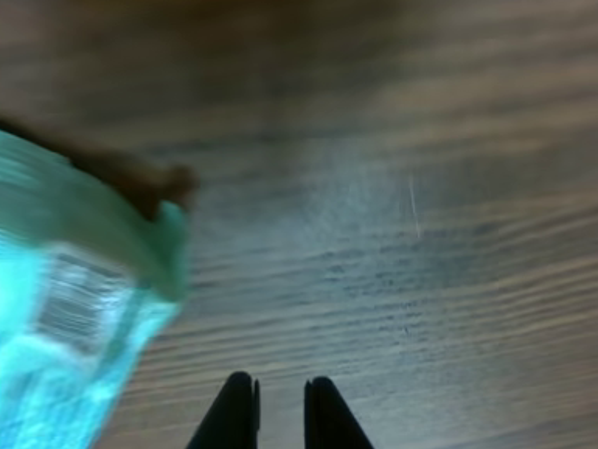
Tell me the distance from the viewpoint to point column 320, row 336. Measure in centimeters. A rough figure will do.
~14 cm
How far are point column 320, row 336 and point column 435, row 254 from each other, in centimeters? A rough figure will do.
~4 cm
Based on this photo, what's the distance between point column 552, row 244 and point column 410, row 277, in centimeters? A rough figure will do.
~3 cm
So how much further back is point column 342, row 376 than point column 435, row 254, then, in centimeters? A rough figure will do.
~3 cm
What is the Euclidean distance between point column 342, row 376 and point column 451, row 261, in centimeters? A rough figure will do.
~5 cm
Guess how far point column 552, row 244 is from the lens. Measure in centimeters. A rough figure will do.
~12 cm
How much distance separates the camera from point column 410, row 277, in centimeters? A rough figure will do.
~12 cm
Estimate the camera's range to point column 451, row 261. Measure in centimeters. A rough figure will do.
~12 cm
